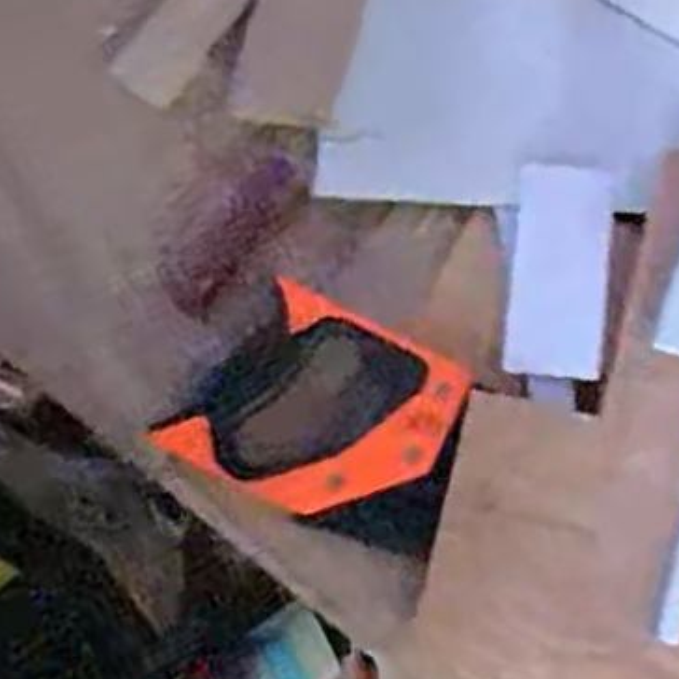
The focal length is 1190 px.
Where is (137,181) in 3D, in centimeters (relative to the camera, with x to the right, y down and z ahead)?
(-11.8, -9.3, 71.8)

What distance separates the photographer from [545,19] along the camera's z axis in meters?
0.693

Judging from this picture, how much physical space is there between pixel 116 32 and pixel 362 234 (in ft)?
0.675

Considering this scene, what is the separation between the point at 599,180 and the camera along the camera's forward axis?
26.15 inches

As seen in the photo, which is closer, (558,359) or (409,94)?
(558,359)

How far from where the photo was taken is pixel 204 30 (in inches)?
28.65

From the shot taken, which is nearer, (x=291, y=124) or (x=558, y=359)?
(x=558, y=359)

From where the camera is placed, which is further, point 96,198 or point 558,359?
point 96,198

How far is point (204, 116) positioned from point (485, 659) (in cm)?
35.3

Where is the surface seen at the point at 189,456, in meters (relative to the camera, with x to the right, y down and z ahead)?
(-0.080, 0.063, 0.653)

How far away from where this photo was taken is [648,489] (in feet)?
2.031

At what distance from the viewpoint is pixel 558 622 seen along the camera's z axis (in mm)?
624

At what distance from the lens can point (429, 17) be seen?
70.5 cm

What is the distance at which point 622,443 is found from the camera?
0.622 m

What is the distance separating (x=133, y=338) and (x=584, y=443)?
0.259m

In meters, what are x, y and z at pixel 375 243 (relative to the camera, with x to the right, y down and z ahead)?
(0.021, -0.055, 0.680)

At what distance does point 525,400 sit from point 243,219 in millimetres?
196

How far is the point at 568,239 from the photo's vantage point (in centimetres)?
65.8

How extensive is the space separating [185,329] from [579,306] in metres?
0.220

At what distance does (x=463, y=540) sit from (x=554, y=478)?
2.33 inches

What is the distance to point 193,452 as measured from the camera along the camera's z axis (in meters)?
0.655
